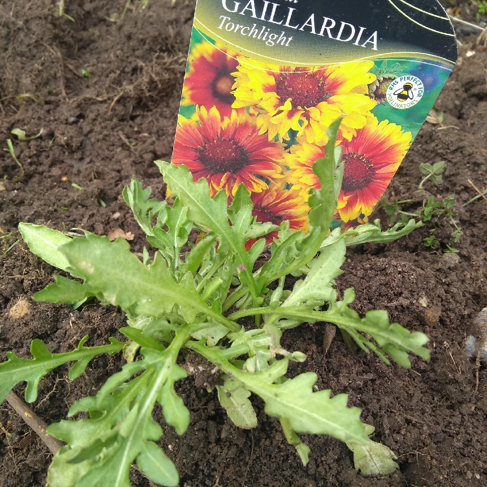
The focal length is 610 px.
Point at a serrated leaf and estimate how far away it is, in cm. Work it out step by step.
Pixel: (134, 279)
Edges: (64, 247), (232, 326)
Size in pixels = √((232 − 64)² + (326 − 247)²) = 186 px
Physical size ≈ 5.1 cm
Distance from the camera = focal length × physical size ÷ size in pixels = 610 × 5.1 ÷ 186 = 16.7 cm
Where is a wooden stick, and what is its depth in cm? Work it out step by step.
Pixel: (34, 422)
Edges: (8, 393), (58, 449)
Size in pixels = √((58 − 8)² + (449 − 393)²) = 75 px
Physical size ≈ 2.4 cm
Distance from the camera = focal length × physical size ÷ size in pixels = 610 × 2.4 ÷ 75 = 19.5 cm
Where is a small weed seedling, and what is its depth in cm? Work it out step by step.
Pixel: (429, 208)
Edges: (419, 164), (444, 251)
Size in pixels = √((444 − 419)² + (251 − 164)²) = 91 px
Physical size ≈ 3.7 cm
Distance from the camera = focal length × physical size ÷ size in pixels = 610 × 3.7 ÷ 91 = 24.8 cm
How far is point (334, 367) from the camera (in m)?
0.205
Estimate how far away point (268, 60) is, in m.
0.194
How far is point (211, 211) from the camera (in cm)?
18.9
